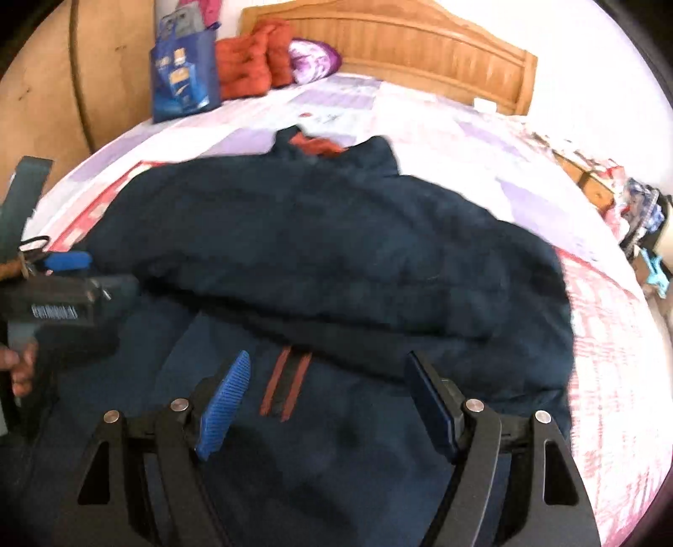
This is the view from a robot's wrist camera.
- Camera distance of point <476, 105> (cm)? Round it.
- 113 cm
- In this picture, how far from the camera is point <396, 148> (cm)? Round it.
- 49 cm
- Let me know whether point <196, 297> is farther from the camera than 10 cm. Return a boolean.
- true
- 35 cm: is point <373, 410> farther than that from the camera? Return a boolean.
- false
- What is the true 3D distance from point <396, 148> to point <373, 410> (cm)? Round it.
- 51 cm
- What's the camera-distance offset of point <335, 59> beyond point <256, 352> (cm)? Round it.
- 91 cm
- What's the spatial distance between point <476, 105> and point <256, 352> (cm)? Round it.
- 177 cm
